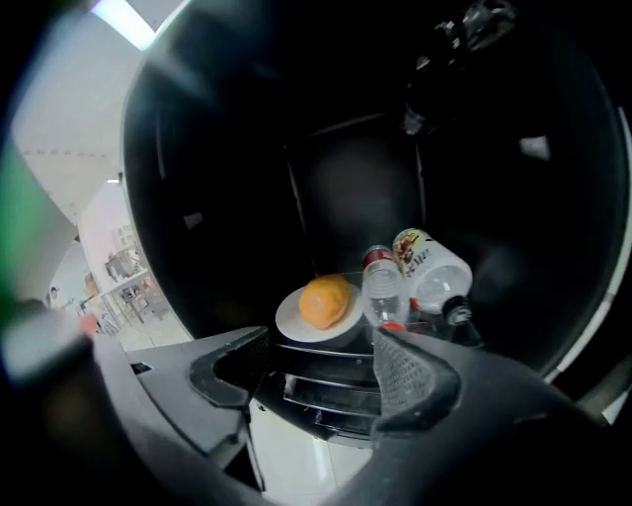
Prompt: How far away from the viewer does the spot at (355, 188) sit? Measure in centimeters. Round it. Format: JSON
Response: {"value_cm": 30}

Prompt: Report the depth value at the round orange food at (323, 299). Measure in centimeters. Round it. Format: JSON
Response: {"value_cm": 19}

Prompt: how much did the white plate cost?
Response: can't tell from the photo

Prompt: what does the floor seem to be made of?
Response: pale, shiny tiles

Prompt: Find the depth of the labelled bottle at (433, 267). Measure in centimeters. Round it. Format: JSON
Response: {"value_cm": 15}

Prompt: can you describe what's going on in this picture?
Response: a gripper with two dark jaws is reaching towards a few items in front of a big black curved surface. there's a round orange food on a white plate, with a couple of bottles next to it. a bright room with white walls shows at the left.

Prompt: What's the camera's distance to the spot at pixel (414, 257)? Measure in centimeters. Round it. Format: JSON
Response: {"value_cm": 20}

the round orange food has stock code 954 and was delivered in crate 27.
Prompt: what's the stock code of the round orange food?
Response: 954

